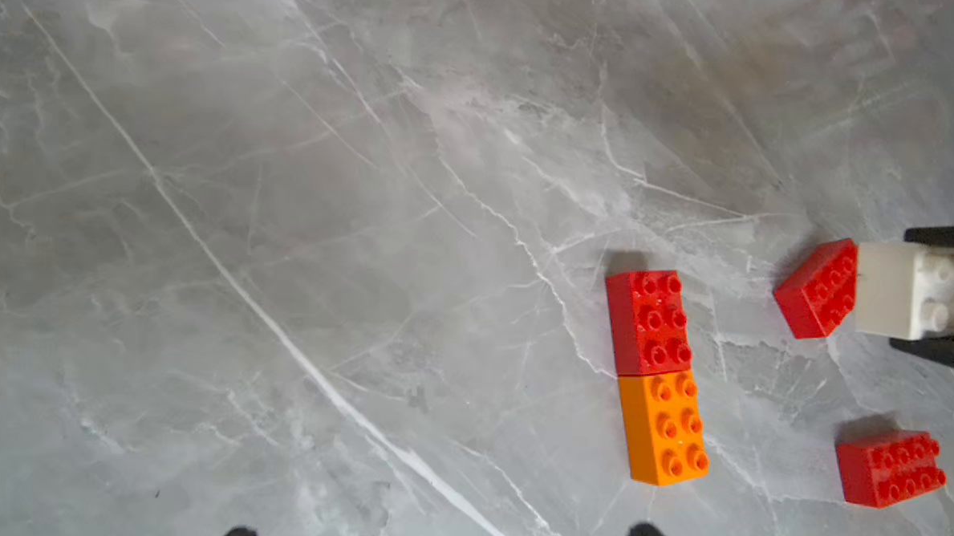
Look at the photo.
Question: The block @ [665, 426] less wide than 6 cm?
Answer: yes

